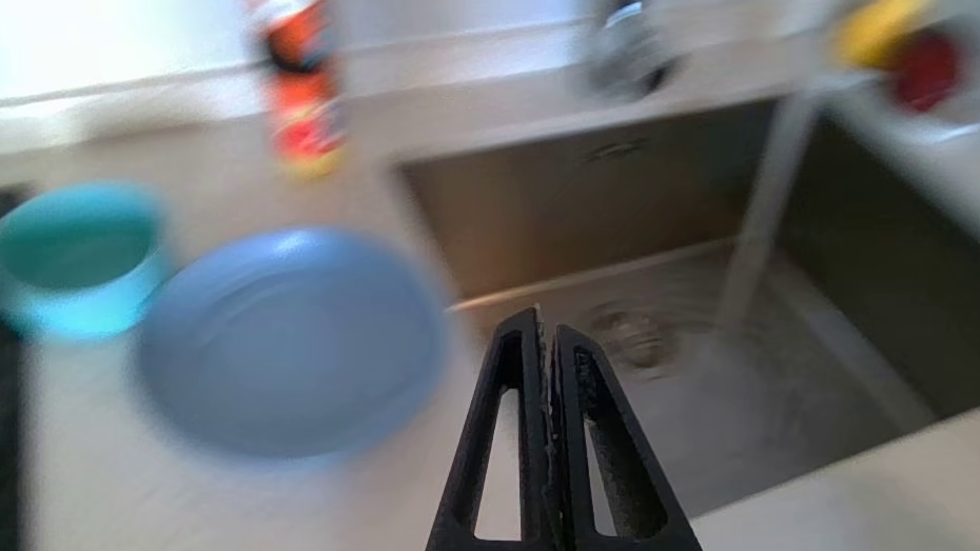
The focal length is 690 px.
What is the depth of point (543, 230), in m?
0.78
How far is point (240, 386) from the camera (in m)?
0.47
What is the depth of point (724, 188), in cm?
84.7
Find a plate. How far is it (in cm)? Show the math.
Position in the image: (290, 341)
Edge pixels: (134, 351), (446, 336)
Apparent size = √((446 - 134)² + (351 - 336)²) = 312 px
Real size ≈ 20.9 cm
Distance from the camera = focal length · real size / apparent size = 690 · 20.9 / 312 = 46.2 cm
